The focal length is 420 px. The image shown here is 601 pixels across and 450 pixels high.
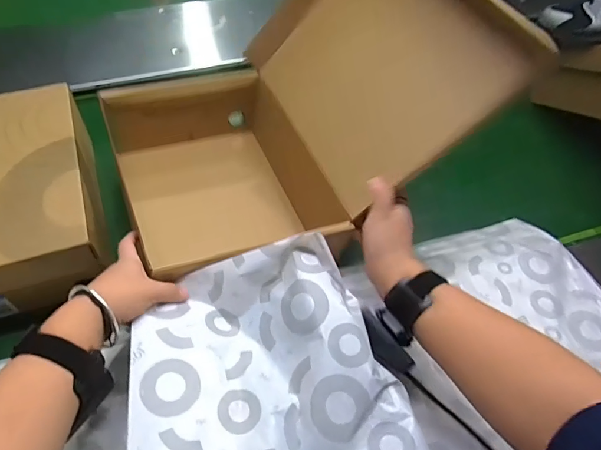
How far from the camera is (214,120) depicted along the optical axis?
2.110 ft

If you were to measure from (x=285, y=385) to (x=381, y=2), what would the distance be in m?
0.41

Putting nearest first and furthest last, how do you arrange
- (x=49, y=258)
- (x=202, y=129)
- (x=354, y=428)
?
(x=354, y=428) → (x=49, y=258) → (x=202, y=129)

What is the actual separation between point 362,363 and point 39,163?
0.45 m

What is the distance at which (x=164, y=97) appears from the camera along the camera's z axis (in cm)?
58.3

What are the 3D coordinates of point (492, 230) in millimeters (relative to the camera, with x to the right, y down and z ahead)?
(260, 8, 609)

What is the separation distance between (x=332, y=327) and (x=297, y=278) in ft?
0.18

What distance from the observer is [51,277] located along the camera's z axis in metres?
0.46

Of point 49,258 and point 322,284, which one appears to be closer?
point 322,284

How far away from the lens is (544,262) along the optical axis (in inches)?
21.46

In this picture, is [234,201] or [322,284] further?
[234,201]

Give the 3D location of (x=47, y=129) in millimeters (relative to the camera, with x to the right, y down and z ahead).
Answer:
(-335, -126, 524)

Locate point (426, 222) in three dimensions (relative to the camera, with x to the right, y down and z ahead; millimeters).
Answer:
(246, -4, 870)

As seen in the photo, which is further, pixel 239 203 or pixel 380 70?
pixel 239 203

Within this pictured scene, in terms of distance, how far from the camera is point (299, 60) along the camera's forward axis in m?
0.53

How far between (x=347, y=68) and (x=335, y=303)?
11.29 inches

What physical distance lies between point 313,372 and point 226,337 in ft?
0.29

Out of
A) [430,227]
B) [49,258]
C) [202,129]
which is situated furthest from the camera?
[430,227]

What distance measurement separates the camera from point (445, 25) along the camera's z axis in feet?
1.40

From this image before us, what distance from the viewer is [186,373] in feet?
1.14

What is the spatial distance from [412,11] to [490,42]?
0.317ft

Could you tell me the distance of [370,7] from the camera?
479mm

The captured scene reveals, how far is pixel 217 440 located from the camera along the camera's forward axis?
317mm
